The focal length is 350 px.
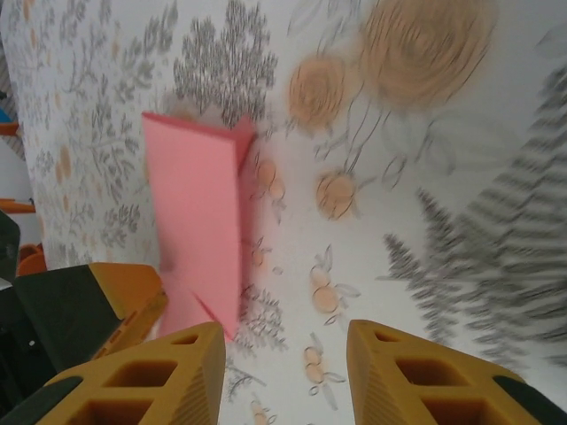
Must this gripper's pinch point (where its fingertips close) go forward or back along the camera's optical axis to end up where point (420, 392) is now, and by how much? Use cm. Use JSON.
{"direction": "back", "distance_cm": 3.4}

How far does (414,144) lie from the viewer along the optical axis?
0.357 ft

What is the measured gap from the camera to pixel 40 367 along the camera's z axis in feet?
0.55

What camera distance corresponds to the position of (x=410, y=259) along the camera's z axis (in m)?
0.12

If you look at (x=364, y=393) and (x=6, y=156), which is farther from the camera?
(x=6, y=156)

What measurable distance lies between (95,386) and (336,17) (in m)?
0.13

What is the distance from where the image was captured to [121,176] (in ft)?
0.92

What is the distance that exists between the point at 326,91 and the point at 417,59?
0.114 ft

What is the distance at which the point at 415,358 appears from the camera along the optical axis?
72 millimetres

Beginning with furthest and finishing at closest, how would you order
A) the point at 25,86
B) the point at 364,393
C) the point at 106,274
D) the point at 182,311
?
the point at 25,86 → the point at 182,311 → the point at 106,274 → the point at 364,393

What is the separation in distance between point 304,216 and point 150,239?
0.16 meters

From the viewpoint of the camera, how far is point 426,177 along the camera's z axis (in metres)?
0.11

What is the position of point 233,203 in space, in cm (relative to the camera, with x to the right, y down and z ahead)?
(-2.4, -0.4, 16.4)

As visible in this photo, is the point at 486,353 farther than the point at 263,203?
No

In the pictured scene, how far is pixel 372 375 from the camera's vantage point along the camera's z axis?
71 millimetres

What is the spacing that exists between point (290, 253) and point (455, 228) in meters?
0.07

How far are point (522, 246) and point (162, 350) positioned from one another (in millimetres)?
93

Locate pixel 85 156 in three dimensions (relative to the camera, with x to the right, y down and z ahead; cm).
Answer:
(-19.5, -5.5, 34.0)

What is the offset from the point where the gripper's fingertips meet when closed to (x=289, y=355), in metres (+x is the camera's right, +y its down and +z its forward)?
(0.002, 0.034, 0.072)

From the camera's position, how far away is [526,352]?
95mm

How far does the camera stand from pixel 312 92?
0.13 m

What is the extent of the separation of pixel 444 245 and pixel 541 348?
36mm

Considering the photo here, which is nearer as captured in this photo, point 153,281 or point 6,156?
point 153,281

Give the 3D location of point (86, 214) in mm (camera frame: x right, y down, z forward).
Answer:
(-208, 3, 364)

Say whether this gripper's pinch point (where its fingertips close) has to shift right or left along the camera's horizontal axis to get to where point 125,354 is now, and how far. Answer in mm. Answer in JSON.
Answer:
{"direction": "left", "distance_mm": 34}

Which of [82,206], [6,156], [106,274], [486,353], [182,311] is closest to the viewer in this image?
[486,353]

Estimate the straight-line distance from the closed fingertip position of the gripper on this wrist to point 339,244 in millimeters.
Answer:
51
